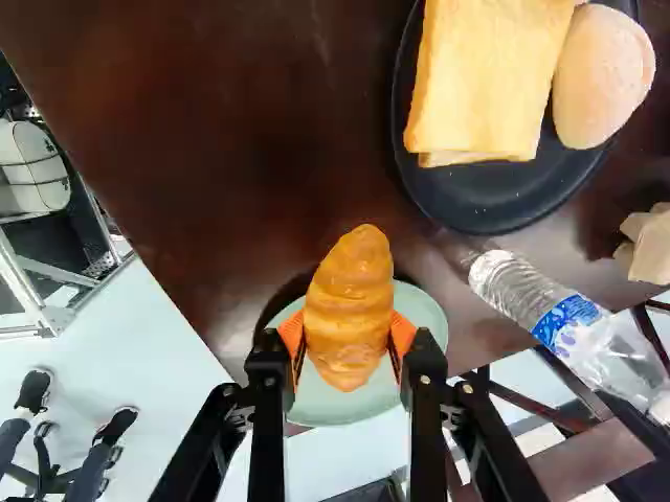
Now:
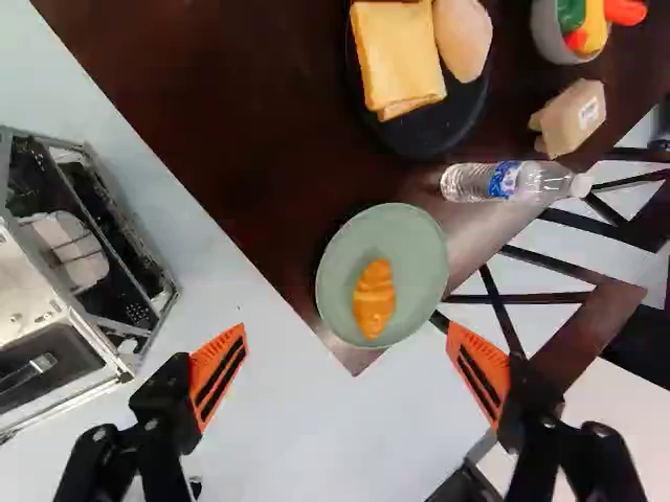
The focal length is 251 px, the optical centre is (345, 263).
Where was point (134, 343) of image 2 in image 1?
[74, 292]
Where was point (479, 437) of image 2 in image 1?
hidden
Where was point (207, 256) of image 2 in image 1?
hidden
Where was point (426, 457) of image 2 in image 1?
[358, 460]
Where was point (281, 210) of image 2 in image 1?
[229, 246]
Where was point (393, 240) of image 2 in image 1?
hidden
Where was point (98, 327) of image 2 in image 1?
[25, 272]
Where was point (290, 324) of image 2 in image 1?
hidden
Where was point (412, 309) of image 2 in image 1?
[379, 393]
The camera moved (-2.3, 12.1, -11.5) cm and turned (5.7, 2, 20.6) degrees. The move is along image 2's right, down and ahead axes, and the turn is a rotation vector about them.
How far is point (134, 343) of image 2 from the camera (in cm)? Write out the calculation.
Same point in image 1: (74, 292)
Lens distortion: too large to triangulate
Estimated depth ≈ 62.7 cm
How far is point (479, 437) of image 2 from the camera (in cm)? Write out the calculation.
Same point in image 1: hidden, so can't triangulate
Estimated depth ≈ 227.3 cm
